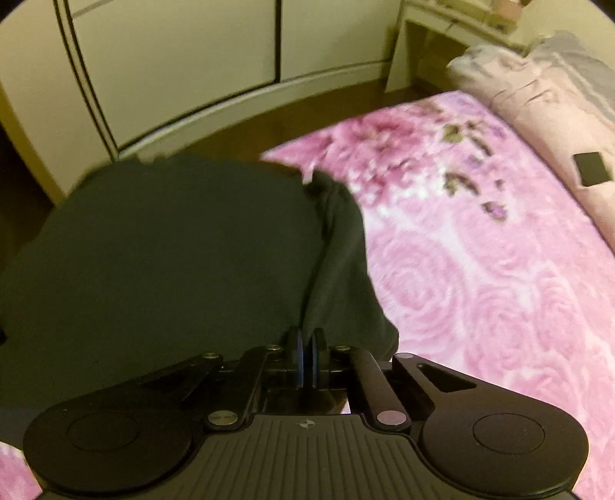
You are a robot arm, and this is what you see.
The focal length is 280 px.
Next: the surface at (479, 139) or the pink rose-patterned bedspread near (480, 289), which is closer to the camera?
the pink rose-patterned bedspread near (480, 289)
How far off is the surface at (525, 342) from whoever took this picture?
around 0.205 metres
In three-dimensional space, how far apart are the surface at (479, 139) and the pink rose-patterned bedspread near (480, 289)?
around 0.287 metres
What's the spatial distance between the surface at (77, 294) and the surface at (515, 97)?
around 0.759 metres
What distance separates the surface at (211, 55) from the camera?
around 0.914 metres
